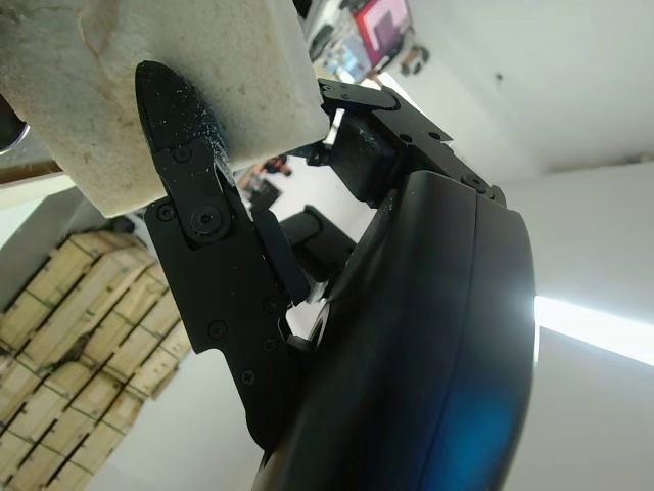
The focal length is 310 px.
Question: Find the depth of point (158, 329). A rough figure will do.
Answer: 109 in

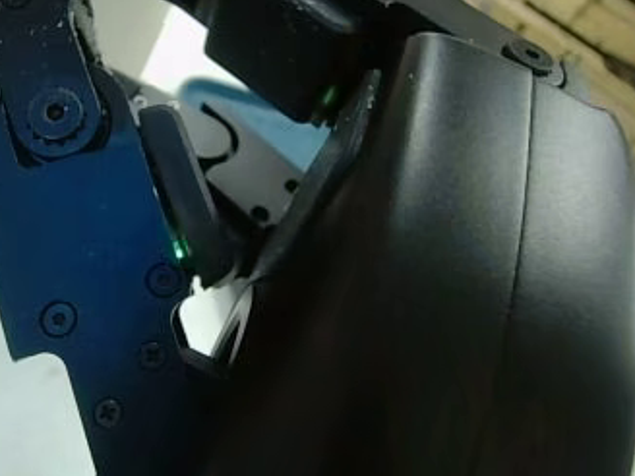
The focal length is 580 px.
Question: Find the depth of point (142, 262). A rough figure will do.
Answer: 3 in

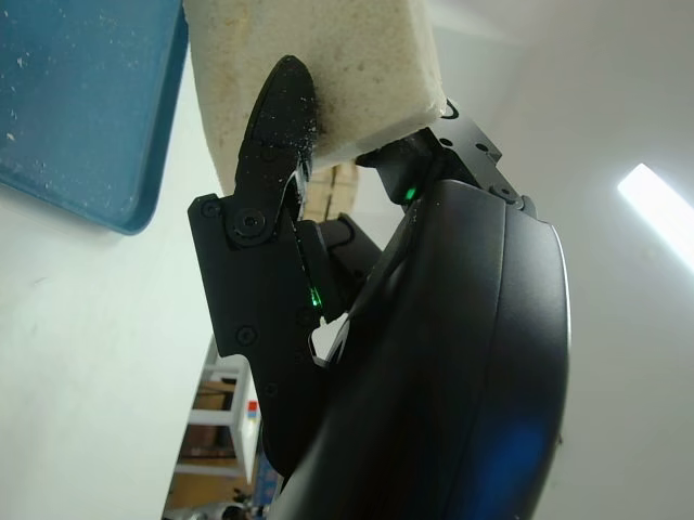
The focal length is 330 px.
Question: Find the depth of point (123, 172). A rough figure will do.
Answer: 9 in

